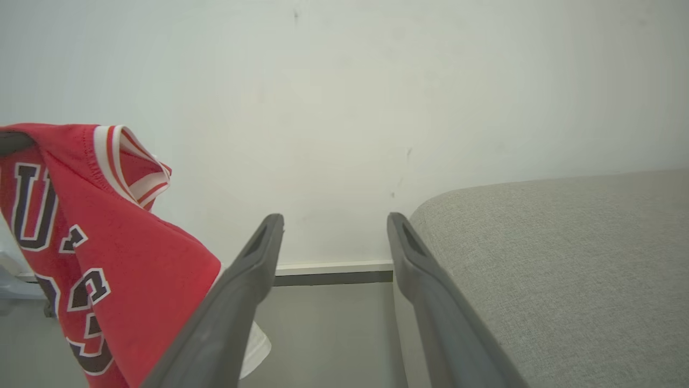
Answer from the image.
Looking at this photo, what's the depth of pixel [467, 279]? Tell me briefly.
It's about 10.3 in away.
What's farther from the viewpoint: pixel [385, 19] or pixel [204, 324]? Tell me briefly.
Pixel [385, 19], it's more distant.
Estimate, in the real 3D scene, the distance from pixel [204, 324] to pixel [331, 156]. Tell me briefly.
They're about 18.8 in apart.
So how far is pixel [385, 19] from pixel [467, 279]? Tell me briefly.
15.9 in or so.
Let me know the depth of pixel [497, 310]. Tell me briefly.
Pixel [497, 310] sits about 8.8 in away.
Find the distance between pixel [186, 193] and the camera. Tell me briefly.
22.7 in.
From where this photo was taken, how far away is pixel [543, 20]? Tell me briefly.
Approximately 15.3 in.
